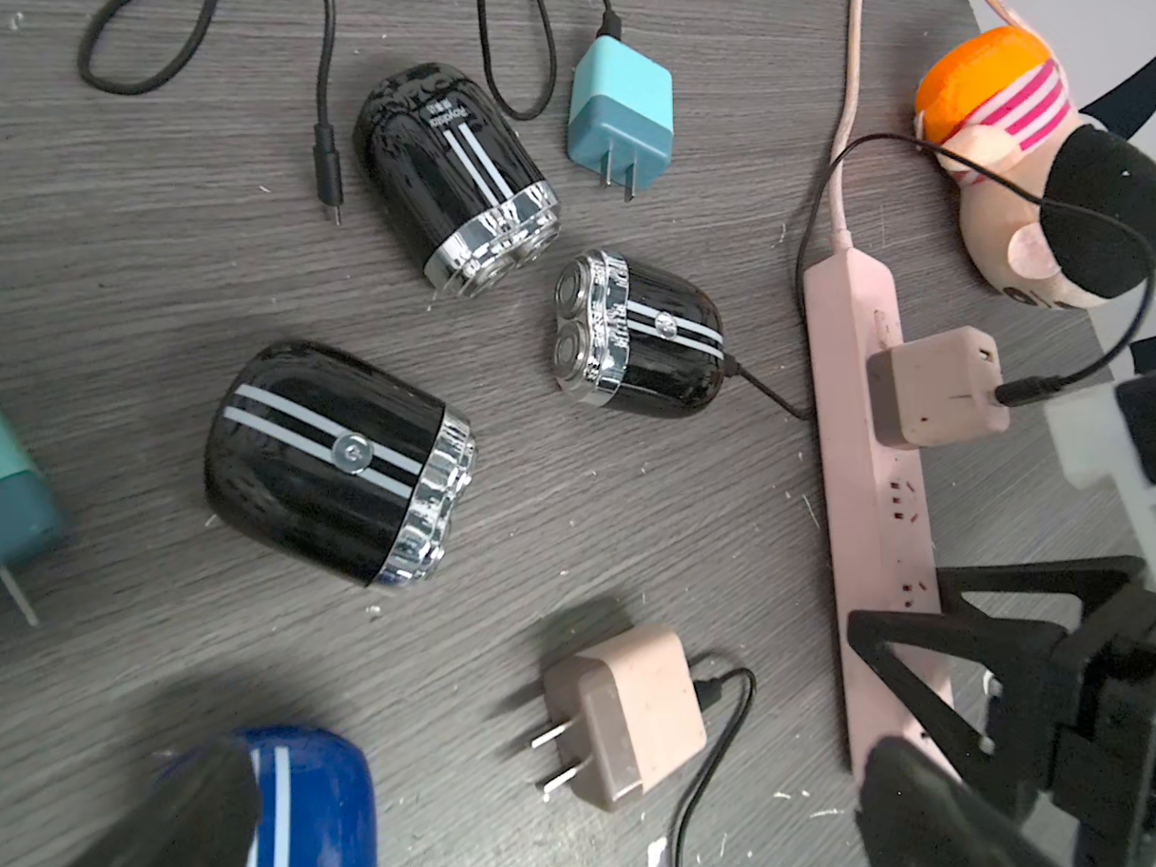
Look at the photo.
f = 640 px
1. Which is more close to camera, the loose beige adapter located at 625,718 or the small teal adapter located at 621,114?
The loose beige adapter.
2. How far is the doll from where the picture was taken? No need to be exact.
37 cm.
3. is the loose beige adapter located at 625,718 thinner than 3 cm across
No.
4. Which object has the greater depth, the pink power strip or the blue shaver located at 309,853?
The pink power strip.
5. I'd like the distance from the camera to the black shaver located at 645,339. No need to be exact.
23 cm.
